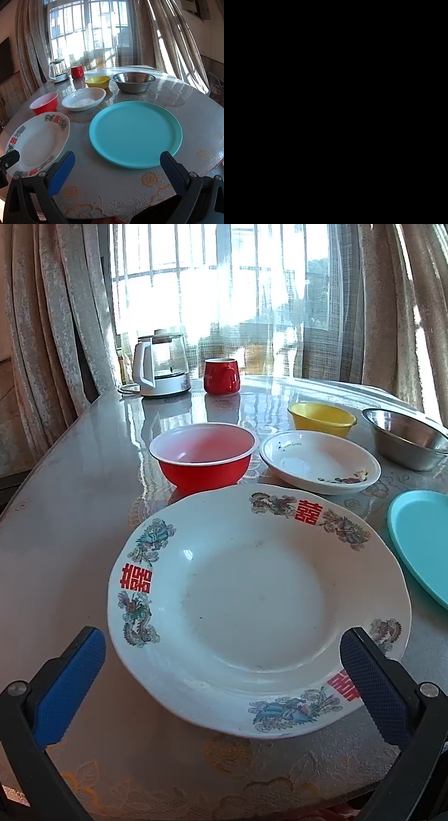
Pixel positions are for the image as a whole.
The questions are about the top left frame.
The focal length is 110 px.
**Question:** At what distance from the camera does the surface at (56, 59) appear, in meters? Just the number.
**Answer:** 0.620

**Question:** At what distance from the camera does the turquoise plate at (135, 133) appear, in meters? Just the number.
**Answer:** 0.215

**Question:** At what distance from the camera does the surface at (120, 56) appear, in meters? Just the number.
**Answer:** 1.104

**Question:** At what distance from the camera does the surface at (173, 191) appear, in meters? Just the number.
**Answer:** 0.104

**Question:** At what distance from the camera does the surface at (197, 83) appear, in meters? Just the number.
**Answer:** 0.980

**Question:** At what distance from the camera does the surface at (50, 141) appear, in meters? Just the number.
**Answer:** 0.205

